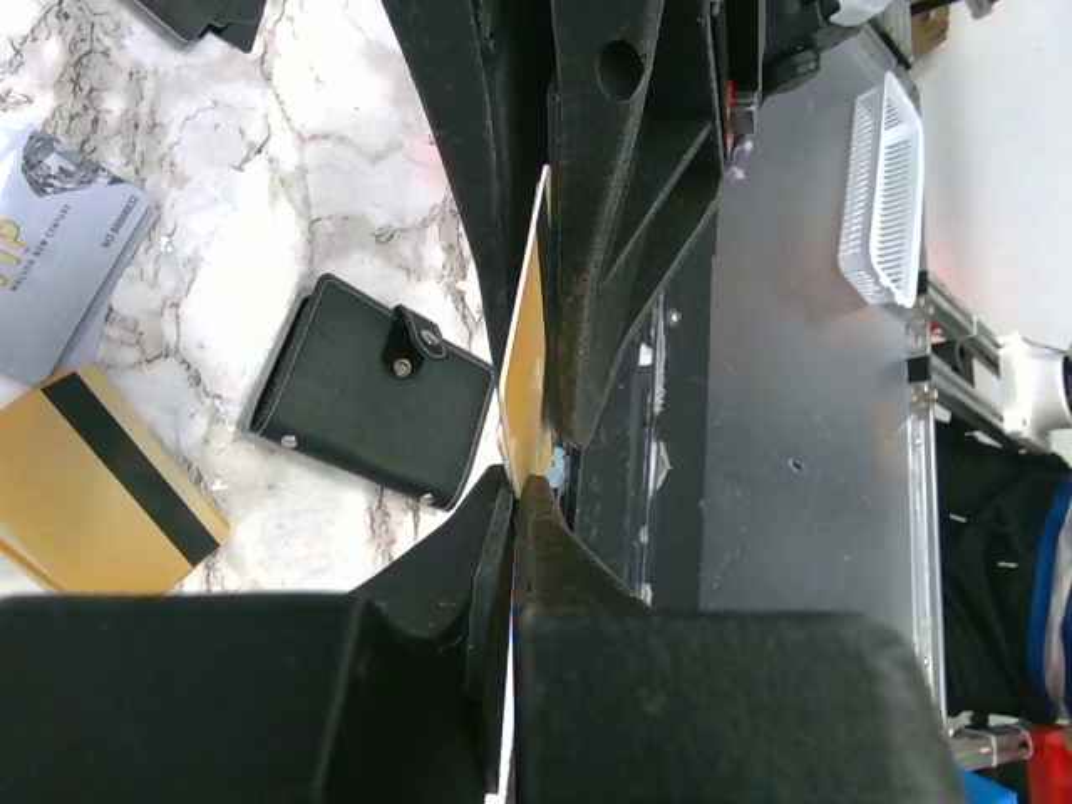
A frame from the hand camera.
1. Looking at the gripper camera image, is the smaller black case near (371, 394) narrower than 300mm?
yes
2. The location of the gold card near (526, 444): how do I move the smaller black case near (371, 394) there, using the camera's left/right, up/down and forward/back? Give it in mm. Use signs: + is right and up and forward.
76, -14, -172
